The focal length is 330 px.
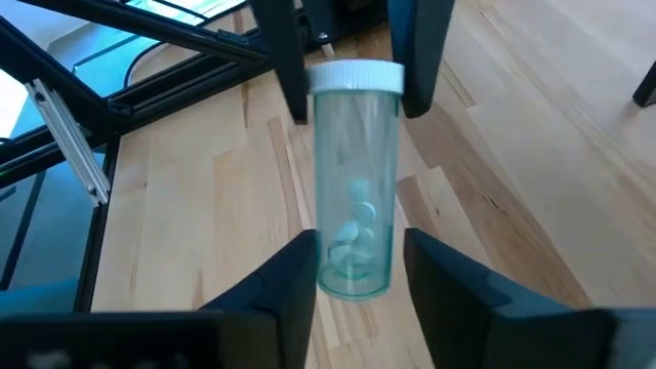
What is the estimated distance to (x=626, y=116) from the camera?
261 mm

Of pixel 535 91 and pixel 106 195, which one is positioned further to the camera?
pixel 106 195

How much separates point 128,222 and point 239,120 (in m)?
0.168

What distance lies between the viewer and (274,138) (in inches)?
14.24

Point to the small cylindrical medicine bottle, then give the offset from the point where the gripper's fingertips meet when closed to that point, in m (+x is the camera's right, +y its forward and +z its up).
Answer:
(355, 185), offset (-0.005, -0.017, 0.019)

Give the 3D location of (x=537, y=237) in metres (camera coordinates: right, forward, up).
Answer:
(0.146, 0.237, -0.037)

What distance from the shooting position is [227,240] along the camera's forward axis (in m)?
0.314

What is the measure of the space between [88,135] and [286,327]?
0.496 m

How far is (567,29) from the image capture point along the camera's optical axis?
0.320m

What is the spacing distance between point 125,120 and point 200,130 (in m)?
0.118

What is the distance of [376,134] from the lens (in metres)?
0.090

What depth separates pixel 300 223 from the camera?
29.9 cm

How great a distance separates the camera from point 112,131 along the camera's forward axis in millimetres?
441

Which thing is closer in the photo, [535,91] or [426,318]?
[426,318]

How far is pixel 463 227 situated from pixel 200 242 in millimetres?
241

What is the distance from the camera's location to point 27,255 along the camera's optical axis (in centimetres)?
38.8

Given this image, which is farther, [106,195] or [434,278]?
[106,195]

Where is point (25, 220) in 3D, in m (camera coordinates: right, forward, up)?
(-0.398, 0.423, -0.045)
